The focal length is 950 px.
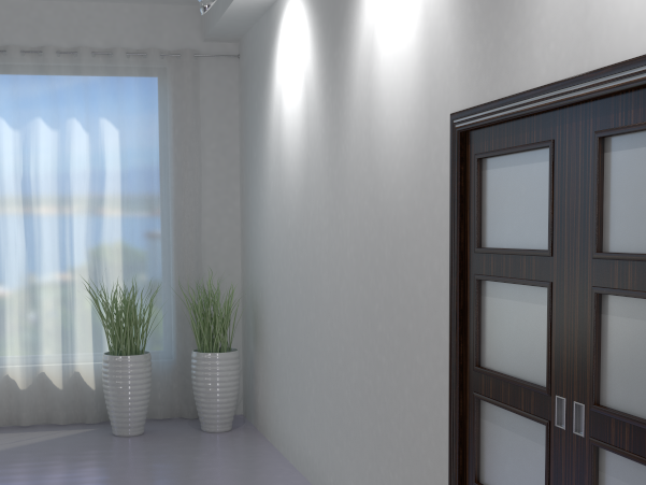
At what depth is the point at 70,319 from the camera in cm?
780

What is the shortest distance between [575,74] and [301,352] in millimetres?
3590

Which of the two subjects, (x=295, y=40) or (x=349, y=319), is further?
(x=295, y=40)

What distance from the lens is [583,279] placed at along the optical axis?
9.60 ft

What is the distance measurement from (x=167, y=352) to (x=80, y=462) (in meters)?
1.67

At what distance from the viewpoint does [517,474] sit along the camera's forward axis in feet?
11.0

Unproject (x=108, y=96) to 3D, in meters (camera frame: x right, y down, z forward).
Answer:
(-1.78, -1.21, 7.88)

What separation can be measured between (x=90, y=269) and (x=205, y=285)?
998mm

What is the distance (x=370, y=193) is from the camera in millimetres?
4804

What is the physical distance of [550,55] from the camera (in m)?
3.08

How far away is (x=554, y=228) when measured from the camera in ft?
10.2

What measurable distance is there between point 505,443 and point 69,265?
5.18m

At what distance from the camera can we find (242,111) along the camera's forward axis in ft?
26.4

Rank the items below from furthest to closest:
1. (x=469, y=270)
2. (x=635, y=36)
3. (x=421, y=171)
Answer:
(x=421, y=171)
(x=469, y=270)
(x=635, y=36)

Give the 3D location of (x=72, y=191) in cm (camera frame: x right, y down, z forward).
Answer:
(-207, -42, 781)

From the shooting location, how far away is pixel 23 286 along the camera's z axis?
766cm

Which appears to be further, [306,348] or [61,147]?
[61,147]

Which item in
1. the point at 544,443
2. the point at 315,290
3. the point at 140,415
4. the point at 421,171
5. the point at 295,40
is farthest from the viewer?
the point at 140,415

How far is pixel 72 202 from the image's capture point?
7816 millimetres

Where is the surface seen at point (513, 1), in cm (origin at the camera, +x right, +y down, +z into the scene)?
(63, -80, 333)

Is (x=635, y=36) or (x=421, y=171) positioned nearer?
(x=635, y=36)

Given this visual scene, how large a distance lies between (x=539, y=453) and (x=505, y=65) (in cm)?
132

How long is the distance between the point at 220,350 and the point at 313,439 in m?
1.77
